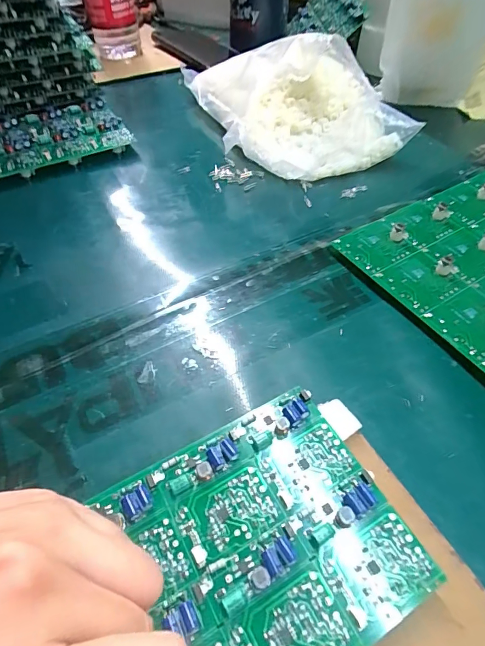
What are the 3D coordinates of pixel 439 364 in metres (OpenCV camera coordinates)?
(0.124, 0.026, 0.243)

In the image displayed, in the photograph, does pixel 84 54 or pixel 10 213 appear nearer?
pixel 10 213

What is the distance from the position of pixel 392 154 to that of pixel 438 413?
0.275m

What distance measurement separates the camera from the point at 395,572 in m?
0.165

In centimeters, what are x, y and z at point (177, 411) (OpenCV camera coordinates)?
(-3.8, 5.1, 22.5)

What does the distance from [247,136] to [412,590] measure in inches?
13.35

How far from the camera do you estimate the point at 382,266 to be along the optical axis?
287mm

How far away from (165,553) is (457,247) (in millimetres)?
288

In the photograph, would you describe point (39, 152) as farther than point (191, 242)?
Yes

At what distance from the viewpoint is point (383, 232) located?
1.017ft

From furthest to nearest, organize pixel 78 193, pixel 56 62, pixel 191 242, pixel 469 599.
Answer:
pixel 56 62 → pixel 78 193 → pixel 191 242 → pixel 469 599

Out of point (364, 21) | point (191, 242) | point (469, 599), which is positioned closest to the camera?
point (469, 599)

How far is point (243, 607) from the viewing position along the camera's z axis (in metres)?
0.157

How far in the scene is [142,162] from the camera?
390 millimetres

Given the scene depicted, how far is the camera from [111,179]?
36.2 centimetres

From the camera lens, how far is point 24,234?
1.035 feet

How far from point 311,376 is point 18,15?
1.425 ft

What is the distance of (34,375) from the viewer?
236mm

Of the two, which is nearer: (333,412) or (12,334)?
(333,412)

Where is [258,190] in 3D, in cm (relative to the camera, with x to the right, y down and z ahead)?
(1.5, -12.6, 36.7)

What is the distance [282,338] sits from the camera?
0.258 meters

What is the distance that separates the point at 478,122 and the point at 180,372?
1.506 ft

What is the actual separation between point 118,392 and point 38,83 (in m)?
0.376
